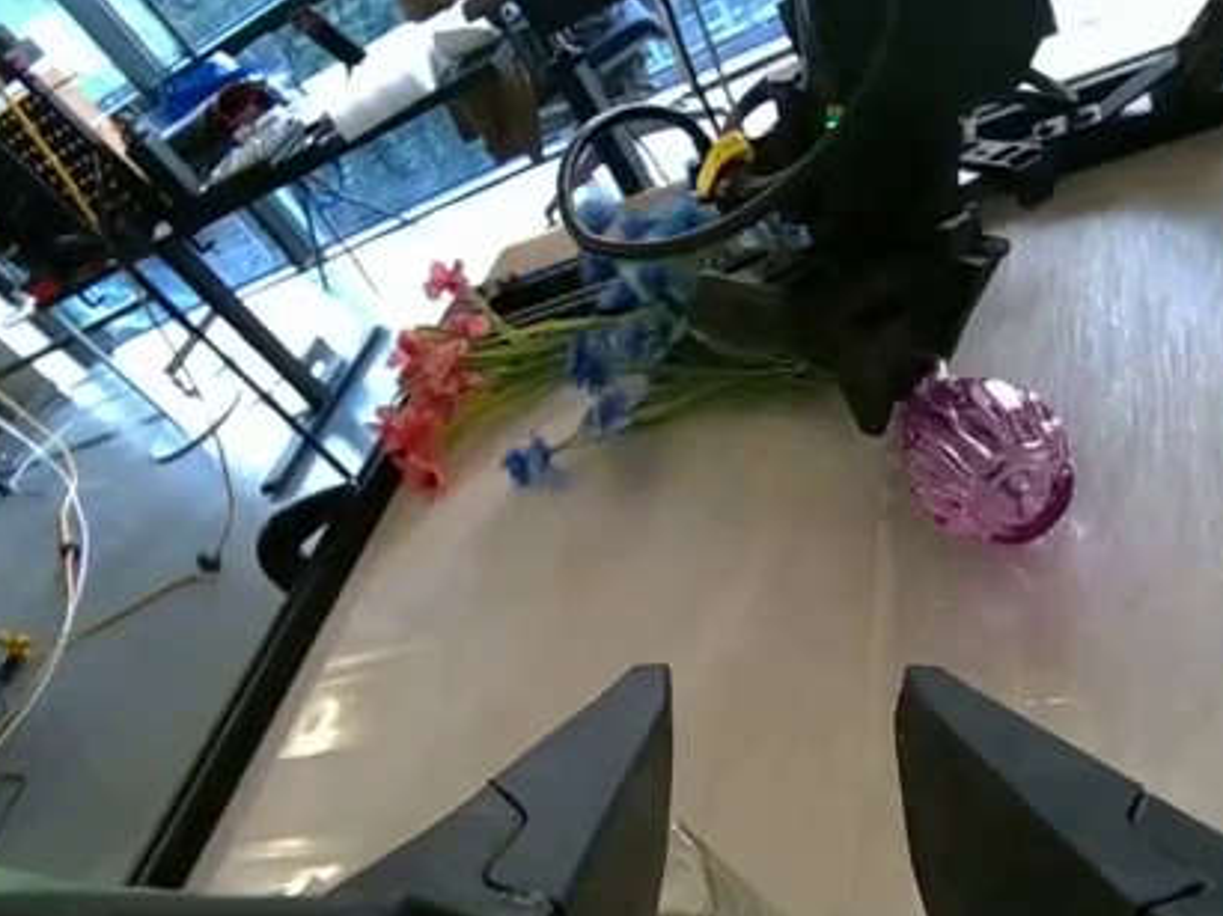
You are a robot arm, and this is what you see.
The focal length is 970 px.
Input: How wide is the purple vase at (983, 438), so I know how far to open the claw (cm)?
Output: 6.0 centimeters
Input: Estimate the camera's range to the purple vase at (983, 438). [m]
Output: 0.351 meters
